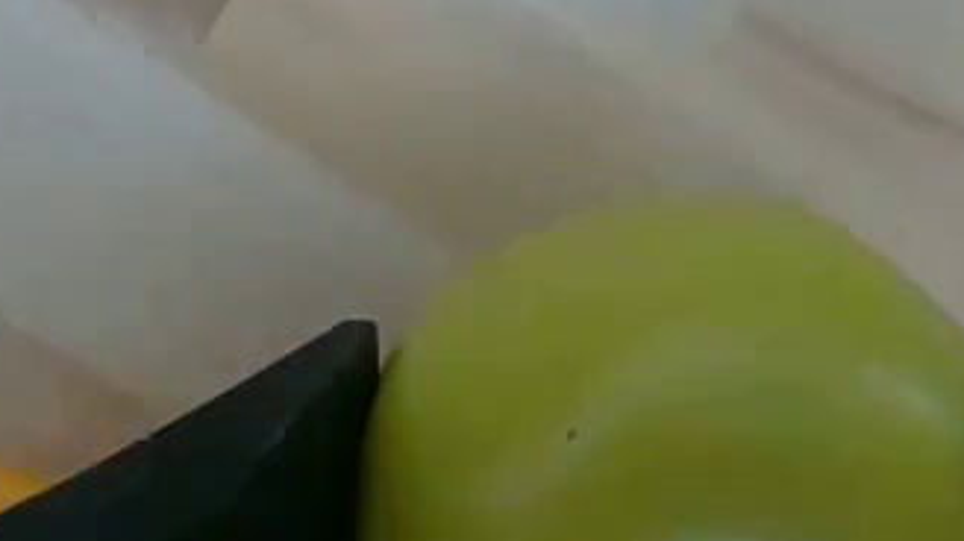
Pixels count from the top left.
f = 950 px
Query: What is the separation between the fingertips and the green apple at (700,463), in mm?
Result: Around 32 mm, I'd say.
